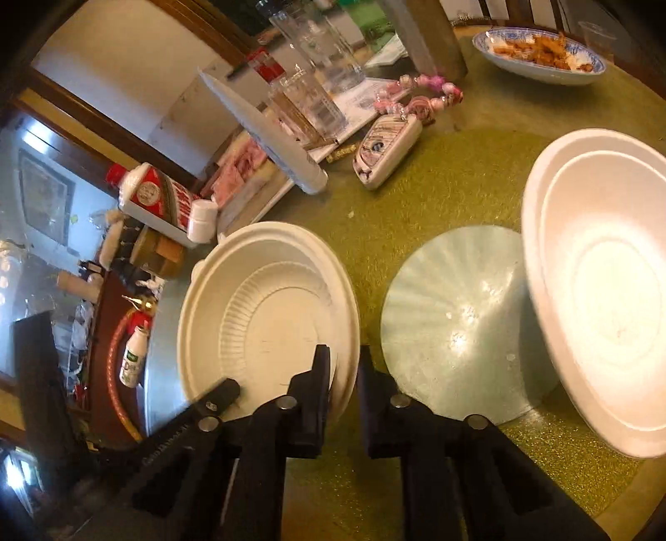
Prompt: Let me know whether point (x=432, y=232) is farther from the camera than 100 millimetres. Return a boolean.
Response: true

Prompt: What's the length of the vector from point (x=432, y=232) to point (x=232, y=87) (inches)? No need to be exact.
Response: approximately 60 inches

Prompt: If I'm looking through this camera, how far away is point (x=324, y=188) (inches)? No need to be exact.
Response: approximately 9 inches

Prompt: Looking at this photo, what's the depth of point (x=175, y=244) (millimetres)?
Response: approximately 330 millimetres

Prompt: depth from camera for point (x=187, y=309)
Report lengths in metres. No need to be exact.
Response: approximately 0.17 metres

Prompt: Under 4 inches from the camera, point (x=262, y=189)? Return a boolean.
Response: false

